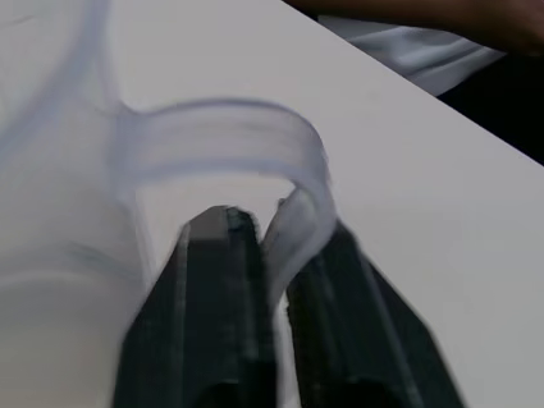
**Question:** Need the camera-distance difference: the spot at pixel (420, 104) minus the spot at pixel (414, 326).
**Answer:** 152 mm

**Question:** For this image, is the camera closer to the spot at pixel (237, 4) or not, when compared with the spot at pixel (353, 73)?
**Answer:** No

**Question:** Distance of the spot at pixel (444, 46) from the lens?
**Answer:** 480 mm

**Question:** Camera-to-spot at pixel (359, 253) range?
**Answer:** 73 mm

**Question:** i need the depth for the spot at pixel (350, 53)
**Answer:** 257 mm

